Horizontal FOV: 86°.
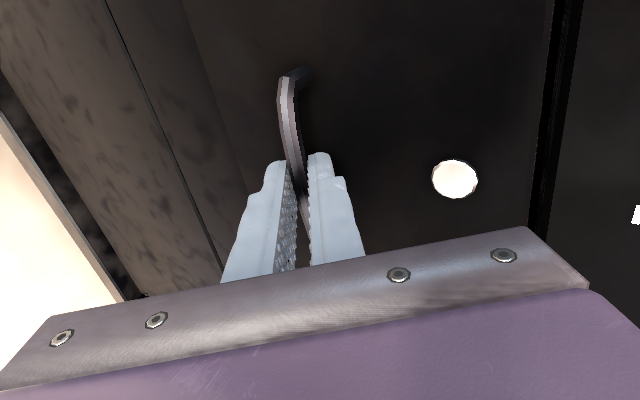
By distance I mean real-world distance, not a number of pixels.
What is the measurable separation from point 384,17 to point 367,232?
0.370ft

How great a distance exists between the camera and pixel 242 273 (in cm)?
9.7

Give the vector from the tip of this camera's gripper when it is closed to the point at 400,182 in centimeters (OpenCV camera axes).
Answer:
(5.0, 0.3, -1.3)

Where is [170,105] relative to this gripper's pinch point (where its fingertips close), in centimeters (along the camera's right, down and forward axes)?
(-10.1, -5.8, 6.9)

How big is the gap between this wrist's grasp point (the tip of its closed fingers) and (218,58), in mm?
81

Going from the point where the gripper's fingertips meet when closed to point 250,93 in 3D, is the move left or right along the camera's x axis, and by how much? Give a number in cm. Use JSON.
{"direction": "left", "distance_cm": 2.9}

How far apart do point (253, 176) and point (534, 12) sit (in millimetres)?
169

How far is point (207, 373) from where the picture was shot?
56mm

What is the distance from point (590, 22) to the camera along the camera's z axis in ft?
0.368

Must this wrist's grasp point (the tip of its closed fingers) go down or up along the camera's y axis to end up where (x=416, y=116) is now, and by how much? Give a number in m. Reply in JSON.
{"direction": "up", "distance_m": 0.024}

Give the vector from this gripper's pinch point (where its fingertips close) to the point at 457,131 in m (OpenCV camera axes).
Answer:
(0.067, -0.017, -0.040)

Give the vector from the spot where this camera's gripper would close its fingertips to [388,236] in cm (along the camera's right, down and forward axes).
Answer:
(4.8, 3.3, 1.0)

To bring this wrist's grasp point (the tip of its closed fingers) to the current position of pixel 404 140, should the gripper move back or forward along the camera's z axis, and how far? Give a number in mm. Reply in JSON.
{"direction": "back", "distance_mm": 26}

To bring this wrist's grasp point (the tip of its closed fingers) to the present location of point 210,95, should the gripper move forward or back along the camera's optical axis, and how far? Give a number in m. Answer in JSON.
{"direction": "forward", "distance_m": 0.042}

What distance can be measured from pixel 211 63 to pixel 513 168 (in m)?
0.164

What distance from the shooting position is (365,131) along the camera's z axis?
167mm

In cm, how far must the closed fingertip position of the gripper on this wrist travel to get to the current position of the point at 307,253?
7.6

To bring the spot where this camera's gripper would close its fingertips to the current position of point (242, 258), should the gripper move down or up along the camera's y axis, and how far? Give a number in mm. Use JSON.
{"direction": "down", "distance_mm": 30}

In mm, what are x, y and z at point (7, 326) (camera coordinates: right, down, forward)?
(-509, 206, 560)

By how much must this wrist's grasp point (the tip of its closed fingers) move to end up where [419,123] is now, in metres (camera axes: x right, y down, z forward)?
(0.053, -0.022, -0.034)
